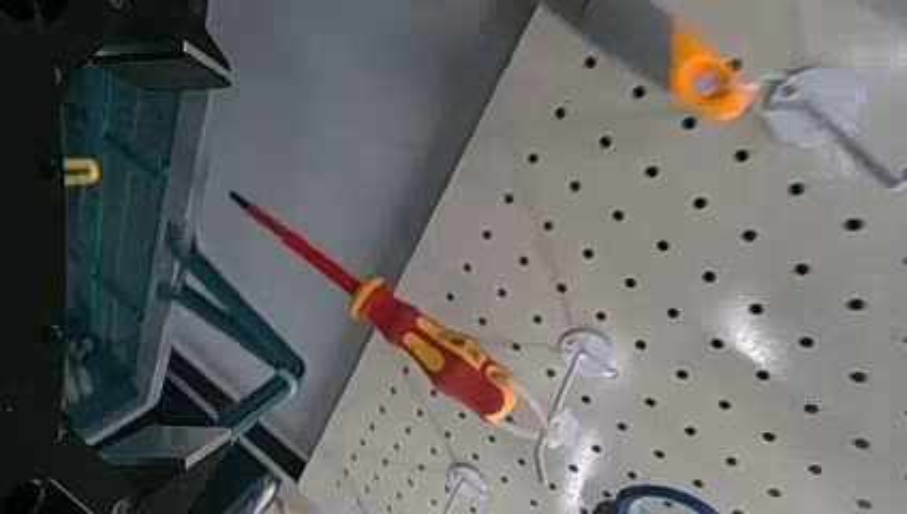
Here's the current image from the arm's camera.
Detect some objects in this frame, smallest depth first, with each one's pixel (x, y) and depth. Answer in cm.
1. white pegboard hook: [813, 106], 19.8 cm
2. orange handled tool: [458, 367], 22.9 cm
3. white pegboard: [749, 296], 24.2 cm
4. white pegboard hook: [585, 352], 29.3 cm
5. white pegboard hook: [465, 480], 39.0 cm

